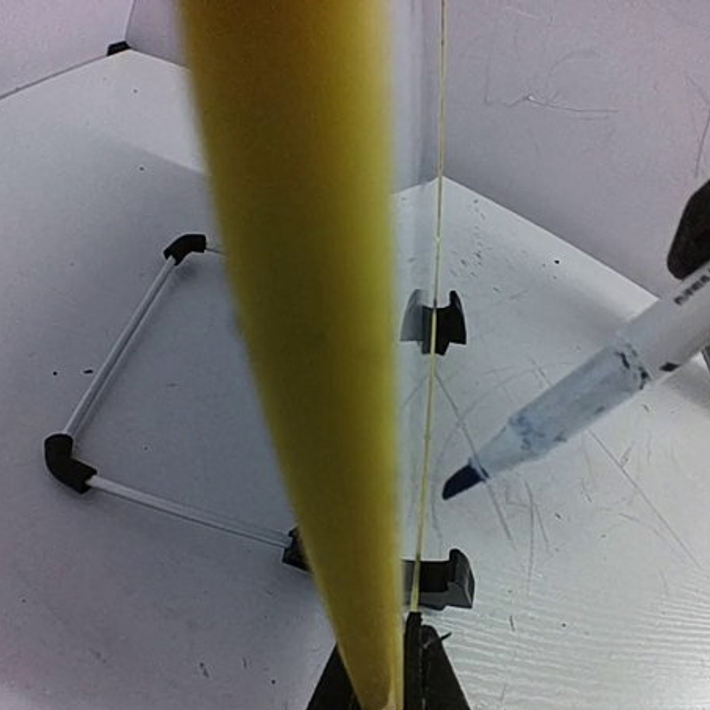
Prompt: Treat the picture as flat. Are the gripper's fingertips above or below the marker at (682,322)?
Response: The gripper's fingertips appear below the marker at (682,322) in the picture.

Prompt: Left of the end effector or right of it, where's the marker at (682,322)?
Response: Right, no doubt.

